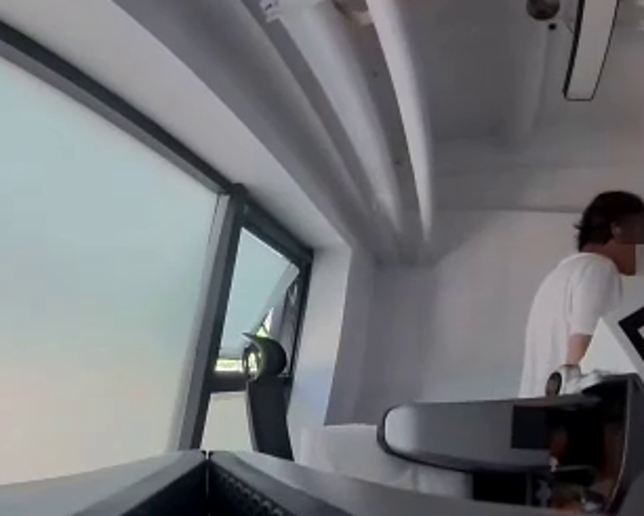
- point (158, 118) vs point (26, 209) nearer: Point (26, 209).
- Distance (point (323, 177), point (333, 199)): 0.2 metres.
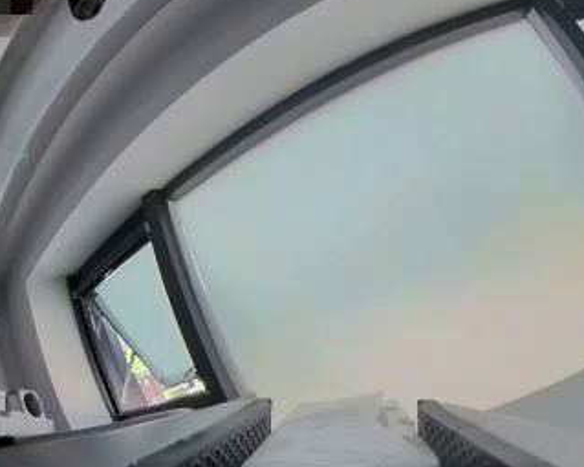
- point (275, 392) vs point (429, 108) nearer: Point (429, 108).
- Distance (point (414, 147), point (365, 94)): 0.3 metres.
